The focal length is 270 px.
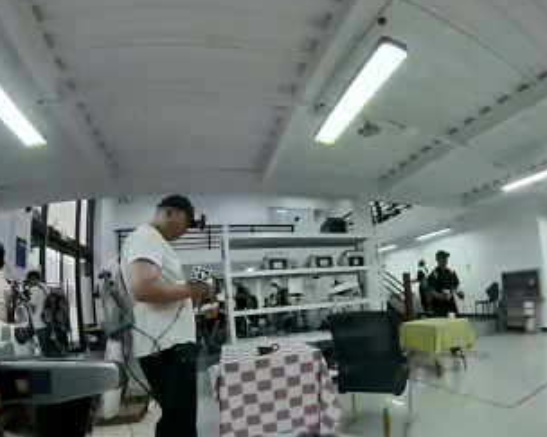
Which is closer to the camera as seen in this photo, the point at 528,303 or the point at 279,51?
the point at 279,51

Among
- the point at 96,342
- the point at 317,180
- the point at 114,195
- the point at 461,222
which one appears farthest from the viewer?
the point at 96,342

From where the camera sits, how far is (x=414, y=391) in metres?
2.278

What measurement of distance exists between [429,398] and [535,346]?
111.69 inches

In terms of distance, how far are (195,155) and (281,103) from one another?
1641 millimetres

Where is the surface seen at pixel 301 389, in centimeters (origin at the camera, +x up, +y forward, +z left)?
(-104.3, 144.3, -15.6)

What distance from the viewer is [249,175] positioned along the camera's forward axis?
4146mm

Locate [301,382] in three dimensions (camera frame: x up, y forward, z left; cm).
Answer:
(-99.6, 145.5, -15.7)

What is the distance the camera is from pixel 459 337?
2726mm

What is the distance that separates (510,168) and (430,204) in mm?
1576

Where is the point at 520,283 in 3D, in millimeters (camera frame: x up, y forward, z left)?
(-995, 4172, -5050)

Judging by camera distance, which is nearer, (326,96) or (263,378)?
(263,378)

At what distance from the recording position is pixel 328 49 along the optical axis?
1894 mm

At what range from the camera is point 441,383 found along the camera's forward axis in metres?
2.323

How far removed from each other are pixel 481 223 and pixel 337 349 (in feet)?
17.133

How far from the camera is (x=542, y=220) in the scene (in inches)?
159.79

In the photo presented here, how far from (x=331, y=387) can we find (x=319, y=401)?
0.138 metres

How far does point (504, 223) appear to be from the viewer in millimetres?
4588

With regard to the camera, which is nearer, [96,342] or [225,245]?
[225,245]

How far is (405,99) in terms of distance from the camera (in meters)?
2.696

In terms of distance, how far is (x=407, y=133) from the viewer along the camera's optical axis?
108.40 inches

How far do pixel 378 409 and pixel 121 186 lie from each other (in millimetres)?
4240

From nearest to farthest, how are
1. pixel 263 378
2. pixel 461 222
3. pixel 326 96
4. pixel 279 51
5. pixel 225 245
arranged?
pixel 263 378, pixel 279 51, pixel 326 96, pixel 225 245, pixel 461 222
